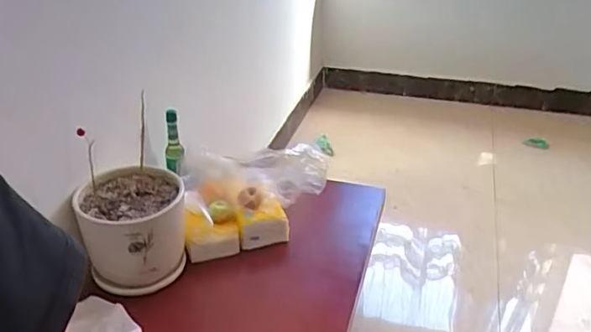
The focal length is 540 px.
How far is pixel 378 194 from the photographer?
1.08 metres

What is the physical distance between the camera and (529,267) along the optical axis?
266.0 cm

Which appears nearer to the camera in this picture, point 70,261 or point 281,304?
point 70,261

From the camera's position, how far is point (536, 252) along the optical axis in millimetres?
2529

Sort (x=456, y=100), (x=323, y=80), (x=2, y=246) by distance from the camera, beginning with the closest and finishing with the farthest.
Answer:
(x=2, y=246) < (x=456, y=100) < (x=323, y=80)

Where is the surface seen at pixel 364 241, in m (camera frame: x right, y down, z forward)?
(0.123, 0.135, 0.965)

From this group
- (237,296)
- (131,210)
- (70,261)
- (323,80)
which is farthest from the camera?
(323,80)

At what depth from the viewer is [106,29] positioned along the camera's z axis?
1.07 metres

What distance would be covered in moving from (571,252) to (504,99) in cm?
114.1

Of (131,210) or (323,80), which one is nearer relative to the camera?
(131,210)

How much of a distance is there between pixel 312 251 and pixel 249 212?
0.18 m

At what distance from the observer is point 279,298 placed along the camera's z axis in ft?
3.19

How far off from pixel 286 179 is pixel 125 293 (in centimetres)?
34.6

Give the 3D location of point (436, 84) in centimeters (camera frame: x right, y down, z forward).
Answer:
(51.2, -29.8, 197.2)

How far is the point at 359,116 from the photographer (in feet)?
6.60

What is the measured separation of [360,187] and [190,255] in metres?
0.38

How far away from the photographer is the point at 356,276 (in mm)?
892

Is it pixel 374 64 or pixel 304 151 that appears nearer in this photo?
pixel 304 151

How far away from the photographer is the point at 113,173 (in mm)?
935

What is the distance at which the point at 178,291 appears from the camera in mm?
938

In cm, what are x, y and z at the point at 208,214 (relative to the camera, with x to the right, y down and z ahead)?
(-15.6, 8.7, 97.5)

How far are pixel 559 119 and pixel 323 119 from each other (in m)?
0.81

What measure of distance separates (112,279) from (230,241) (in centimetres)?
20.8
